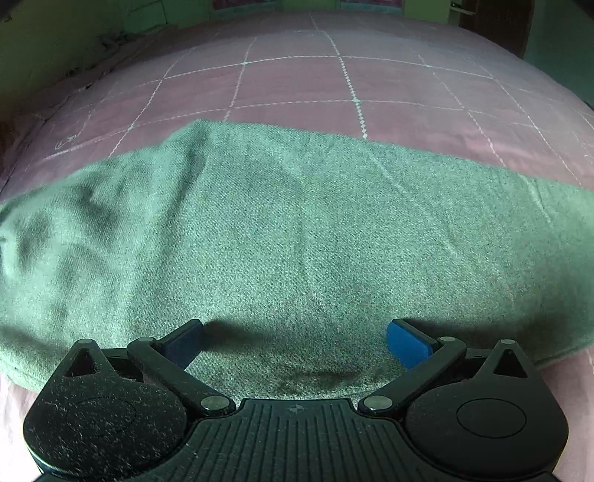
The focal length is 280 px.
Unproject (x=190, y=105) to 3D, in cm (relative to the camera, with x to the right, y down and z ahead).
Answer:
(-14.8, -20.1, 30.5)

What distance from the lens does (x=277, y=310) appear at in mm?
146

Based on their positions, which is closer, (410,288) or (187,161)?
(410,288)

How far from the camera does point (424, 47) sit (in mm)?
452

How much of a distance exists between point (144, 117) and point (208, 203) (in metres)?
0.245

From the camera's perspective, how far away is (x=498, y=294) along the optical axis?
139mm

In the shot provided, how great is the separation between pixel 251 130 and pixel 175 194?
0.309ft

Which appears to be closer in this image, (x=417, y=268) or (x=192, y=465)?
(x=192, y=465)

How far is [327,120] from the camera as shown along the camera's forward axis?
257mm

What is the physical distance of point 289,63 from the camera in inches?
14.52

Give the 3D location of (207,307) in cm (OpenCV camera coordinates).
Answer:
(-5.3, 2.9, 14.9)

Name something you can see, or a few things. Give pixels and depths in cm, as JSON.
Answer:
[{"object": "pink quilted bedspread", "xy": [297, 85], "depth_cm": 31.4}]

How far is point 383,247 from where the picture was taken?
164 mm

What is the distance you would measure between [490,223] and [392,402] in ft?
0.570

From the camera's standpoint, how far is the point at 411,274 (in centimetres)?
15.2

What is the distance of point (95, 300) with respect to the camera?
151mm

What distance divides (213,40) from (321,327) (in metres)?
0.792

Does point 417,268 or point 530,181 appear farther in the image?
point 530,181
